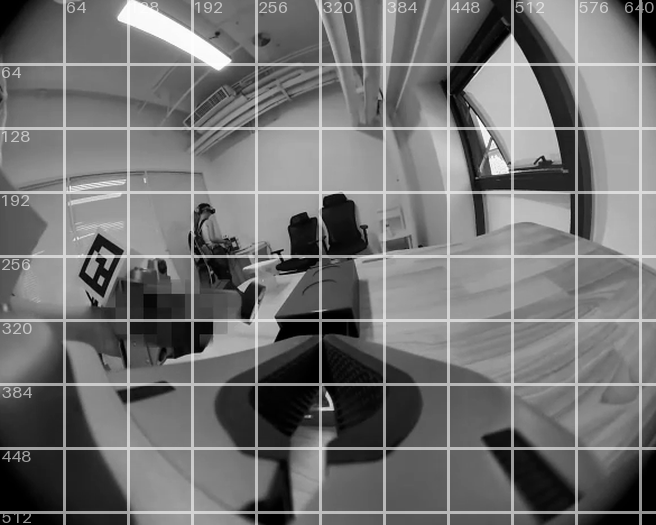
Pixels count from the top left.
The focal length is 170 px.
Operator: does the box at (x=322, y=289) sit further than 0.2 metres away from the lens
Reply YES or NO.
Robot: YES.
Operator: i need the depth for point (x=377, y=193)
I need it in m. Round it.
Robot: 2.3
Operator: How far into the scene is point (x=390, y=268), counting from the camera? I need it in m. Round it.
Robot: 0.5
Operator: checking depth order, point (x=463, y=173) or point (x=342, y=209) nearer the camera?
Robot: point (x=463, y=173)
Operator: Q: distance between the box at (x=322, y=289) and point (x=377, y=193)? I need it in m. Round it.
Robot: 2.3
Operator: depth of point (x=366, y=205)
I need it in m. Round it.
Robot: 2.4
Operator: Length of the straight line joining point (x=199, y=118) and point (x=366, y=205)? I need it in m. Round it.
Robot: 2.9
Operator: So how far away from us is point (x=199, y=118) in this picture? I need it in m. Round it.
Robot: 1.6
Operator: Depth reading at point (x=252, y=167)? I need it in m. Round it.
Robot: 2.5
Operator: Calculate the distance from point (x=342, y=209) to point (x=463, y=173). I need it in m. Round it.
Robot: 1.6
